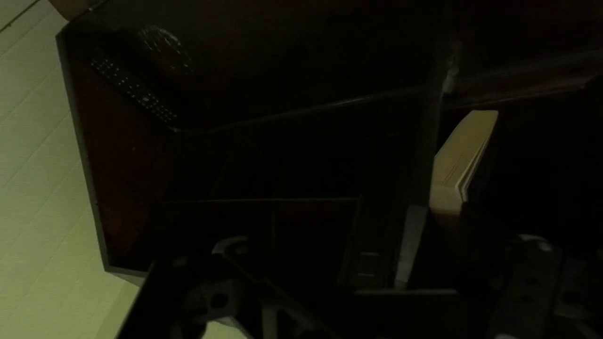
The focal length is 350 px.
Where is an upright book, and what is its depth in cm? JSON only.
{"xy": [460, 165], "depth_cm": 34.5}
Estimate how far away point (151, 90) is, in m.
0.500
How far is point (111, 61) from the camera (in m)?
0.471
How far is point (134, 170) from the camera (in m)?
0.528
